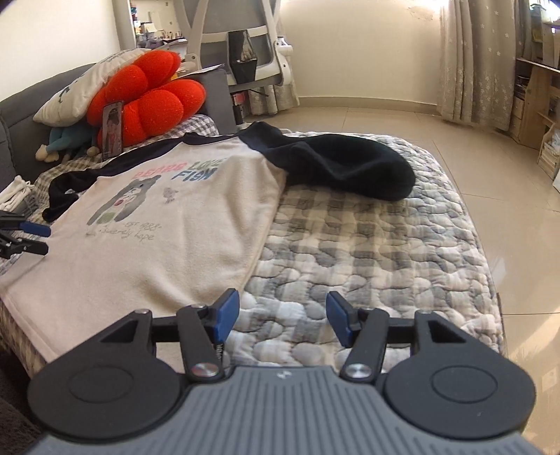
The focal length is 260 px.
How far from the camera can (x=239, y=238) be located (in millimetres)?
229

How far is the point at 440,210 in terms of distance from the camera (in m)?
0.226

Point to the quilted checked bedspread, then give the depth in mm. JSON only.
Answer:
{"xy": [368, 245], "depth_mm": 208}

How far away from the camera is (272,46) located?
1018 mm

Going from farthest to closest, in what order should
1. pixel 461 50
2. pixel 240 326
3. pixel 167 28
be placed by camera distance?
pixel 167 28
pixel 461 50
pixel 240 326

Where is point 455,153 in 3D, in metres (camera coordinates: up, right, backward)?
(0.453, 1.002, -1.212)

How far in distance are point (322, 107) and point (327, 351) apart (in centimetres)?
225.7

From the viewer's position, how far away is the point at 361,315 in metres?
0.093

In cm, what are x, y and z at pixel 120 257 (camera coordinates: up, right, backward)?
(-2.5, -16.3, -22.6)

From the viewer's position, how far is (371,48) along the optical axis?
5.426ft

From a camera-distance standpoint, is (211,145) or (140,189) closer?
(140,189)

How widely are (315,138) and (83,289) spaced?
0.291 metres

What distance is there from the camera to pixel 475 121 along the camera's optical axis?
1519mm

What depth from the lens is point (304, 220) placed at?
0.796 ft

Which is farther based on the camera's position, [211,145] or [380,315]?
[211,145]

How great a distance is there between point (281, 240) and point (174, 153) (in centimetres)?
33.3

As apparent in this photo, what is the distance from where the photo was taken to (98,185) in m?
0.389

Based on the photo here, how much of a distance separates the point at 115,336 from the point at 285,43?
1.422m
